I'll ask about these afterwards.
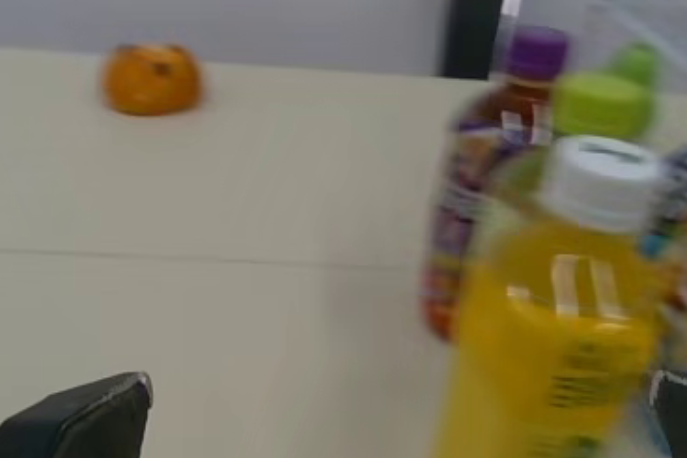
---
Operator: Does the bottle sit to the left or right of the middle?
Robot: Right
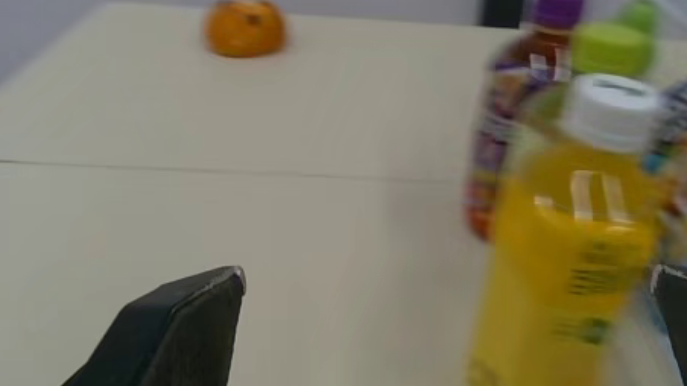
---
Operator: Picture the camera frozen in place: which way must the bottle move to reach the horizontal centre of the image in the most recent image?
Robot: Left
